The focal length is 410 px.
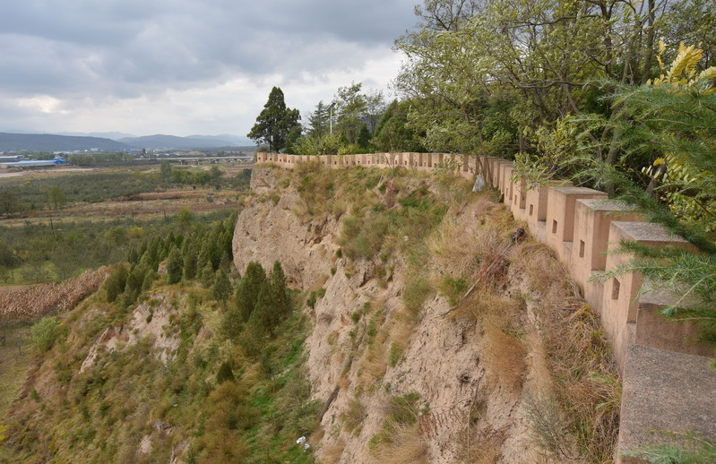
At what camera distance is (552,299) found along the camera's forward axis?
478 cm

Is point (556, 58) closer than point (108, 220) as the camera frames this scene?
Yes

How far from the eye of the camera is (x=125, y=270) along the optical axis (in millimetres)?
30734

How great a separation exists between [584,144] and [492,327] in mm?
3764

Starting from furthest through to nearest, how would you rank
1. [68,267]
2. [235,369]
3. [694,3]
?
1. [68,267]
2. [235,369]
3. [694,3]

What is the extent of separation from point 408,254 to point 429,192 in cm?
337

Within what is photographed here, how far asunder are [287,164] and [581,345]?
66.3 feet

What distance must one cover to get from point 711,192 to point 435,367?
15.4 feet

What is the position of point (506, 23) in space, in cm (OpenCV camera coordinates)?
(286, -401, 793)

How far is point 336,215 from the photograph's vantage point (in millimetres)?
16703

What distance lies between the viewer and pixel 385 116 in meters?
25.1

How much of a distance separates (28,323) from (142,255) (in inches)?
581

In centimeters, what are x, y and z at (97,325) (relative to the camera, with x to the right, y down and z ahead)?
(-1790, 643, 2825)

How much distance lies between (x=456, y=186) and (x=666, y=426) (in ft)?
29.1

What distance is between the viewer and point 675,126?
2.56 m

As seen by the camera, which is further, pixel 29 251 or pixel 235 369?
pixel 29 251

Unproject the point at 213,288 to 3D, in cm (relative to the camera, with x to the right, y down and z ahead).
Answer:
(-712, 281, 2033)

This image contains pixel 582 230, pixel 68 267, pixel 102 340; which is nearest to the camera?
pixel 582 230

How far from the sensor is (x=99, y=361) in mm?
24203

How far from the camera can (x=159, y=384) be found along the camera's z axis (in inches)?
704

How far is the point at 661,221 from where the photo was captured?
283 centimetres

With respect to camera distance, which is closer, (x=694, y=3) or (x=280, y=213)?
(x=694, y=3)

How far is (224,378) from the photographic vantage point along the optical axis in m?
13.4
